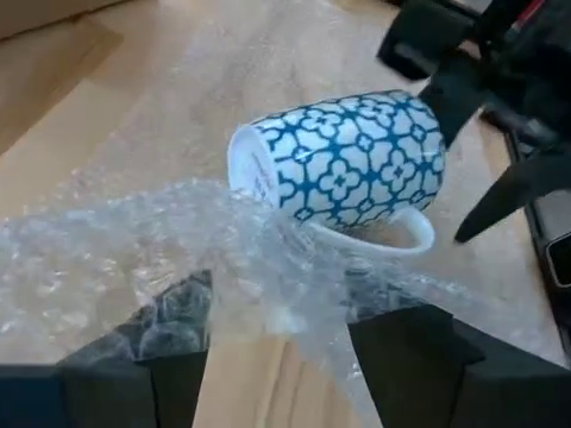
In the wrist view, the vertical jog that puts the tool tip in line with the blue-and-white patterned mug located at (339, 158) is 0.013 m up.
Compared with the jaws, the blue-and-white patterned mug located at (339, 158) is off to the right.
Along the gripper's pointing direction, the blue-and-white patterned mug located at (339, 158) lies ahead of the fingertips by 0.117 m.
